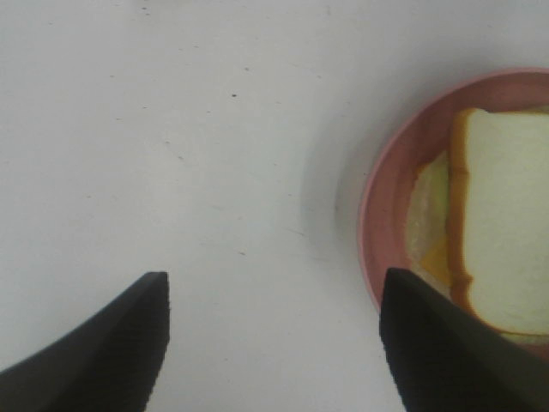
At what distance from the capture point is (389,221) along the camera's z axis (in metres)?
0.290

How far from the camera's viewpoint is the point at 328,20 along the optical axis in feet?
0.962

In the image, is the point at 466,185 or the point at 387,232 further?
the point at 387,232

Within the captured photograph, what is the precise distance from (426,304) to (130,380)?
0.066 meters

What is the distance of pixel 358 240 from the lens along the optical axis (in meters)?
0.290

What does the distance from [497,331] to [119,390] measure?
0.233 meters

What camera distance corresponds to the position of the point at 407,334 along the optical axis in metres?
0.102

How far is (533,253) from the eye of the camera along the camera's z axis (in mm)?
245

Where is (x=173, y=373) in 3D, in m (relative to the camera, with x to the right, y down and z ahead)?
(-0.073, 0.133, 0.315)

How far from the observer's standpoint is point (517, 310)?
24.5 centimetres

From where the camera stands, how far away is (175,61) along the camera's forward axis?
0.296 metres

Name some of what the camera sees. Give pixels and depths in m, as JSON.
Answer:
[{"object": "pink plate", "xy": [373, 233], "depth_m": 0.289}, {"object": "sandwich", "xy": [506, 223], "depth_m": 0.246}, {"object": "table", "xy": [172, 129], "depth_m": 0.300}]

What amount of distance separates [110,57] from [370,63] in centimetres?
17.8

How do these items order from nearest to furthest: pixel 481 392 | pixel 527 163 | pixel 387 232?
pixel 481 392 < pixel 527 163 < pixel 387 232

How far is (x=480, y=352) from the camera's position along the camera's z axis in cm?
7.7

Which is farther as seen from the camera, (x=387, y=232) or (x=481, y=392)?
(x=387, y=232)

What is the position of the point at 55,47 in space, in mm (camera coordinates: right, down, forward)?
(-149, -97, 296)

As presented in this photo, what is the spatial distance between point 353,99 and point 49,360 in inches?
10.20
